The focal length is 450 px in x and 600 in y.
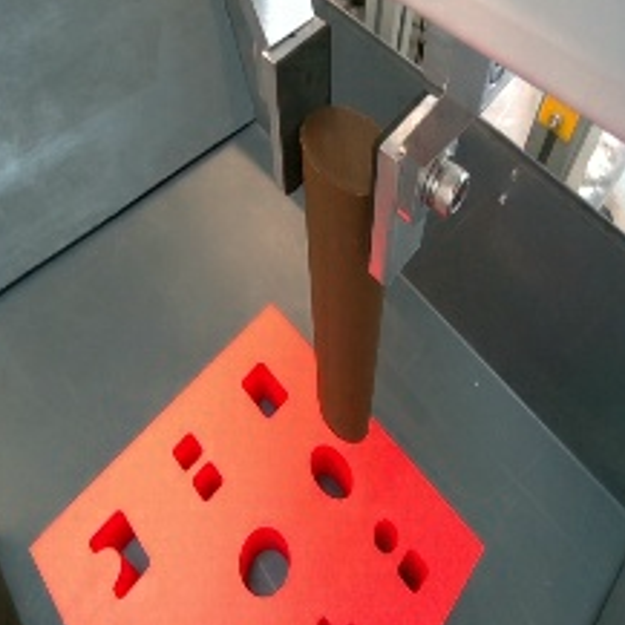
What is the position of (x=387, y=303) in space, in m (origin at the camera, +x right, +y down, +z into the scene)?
(0.079, -0.007, 0.475)

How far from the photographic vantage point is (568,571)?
36.4cm

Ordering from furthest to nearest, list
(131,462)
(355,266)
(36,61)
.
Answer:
(36,61) → (131,462) → (355,266)

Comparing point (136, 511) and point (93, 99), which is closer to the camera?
point (136, 511)

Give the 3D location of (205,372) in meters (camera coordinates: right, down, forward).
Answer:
(-0.089, 0.038, 0.376)

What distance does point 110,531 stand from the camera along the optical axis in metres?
0.332

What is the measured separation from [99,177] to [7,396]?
197 mm

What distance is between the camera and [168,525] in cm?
32.3

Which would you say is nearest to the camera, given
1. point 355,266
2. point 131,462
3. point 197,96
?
point 355,266

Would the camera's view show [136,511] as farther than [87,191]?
No

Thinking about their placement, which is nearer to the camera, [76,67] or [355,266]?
[355,266]

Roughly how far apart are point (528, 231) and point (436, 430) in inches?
6.07

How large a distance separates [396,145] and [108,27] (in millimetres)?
516

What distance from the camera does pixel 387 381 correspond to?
43.4 cm

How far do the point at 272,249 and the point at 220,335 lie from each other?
98mm

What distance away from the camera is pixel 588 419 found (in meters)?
0.383

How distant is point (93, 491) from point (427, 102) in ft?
1.054

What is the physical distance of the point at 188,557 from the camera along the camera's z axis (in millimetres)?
314

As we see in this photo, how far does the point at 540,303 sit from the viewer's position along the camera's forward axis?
0.381 metres

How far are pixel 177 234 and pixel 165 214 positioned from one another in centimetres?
2.8

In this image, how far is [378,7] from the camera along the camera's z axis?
69.4 centimetres

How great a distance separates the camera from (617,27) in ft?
0.185

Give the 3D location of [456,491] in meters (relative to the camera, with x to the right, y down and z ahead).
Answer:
(0.125, 0.117, 0.390)
